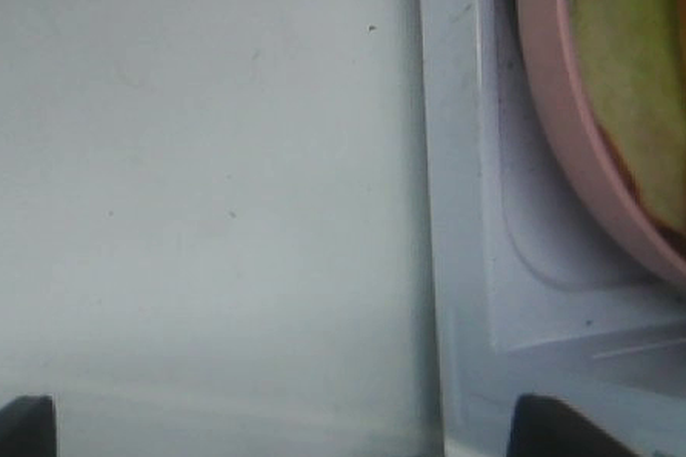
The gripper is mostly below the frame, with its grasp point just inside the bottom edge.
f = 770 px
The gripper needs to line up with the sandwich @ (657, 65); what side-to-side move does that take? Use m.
Looks like 0.112 m to the right.
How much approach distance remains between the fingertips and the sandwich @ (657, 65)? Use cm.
The sandwich @ (657, 65) is 12.9 cm ahead.
